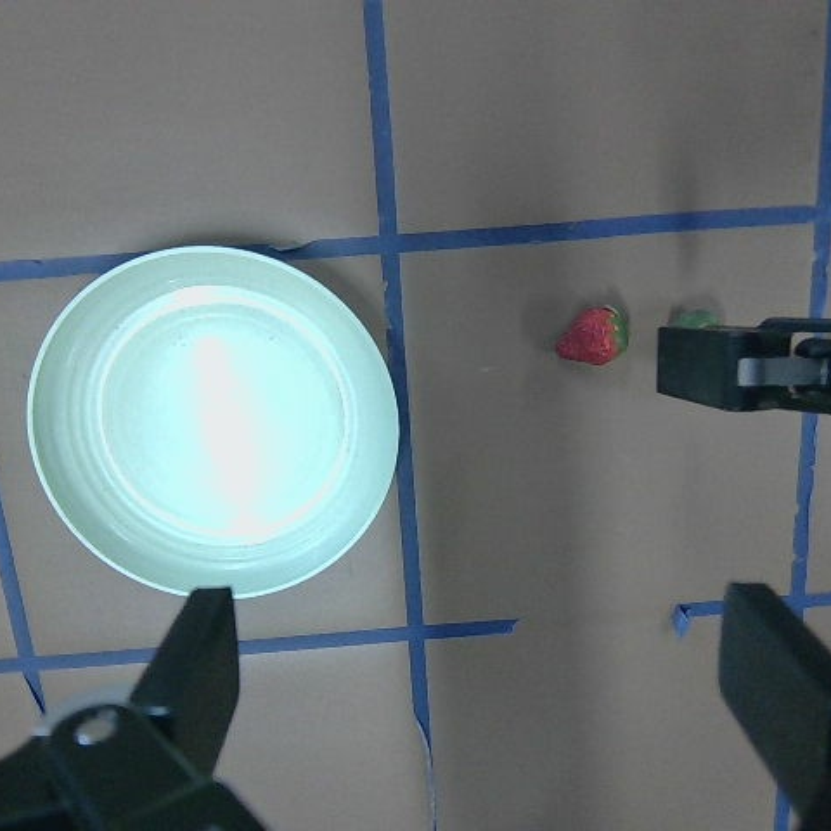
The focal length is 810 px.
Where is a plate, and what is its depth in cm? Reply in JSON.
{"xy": [215, 411], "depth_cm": 45.1}
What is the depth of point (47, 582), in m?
0.481
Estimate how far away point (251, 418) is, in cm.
45.2
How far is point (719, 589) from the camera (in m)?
0.501
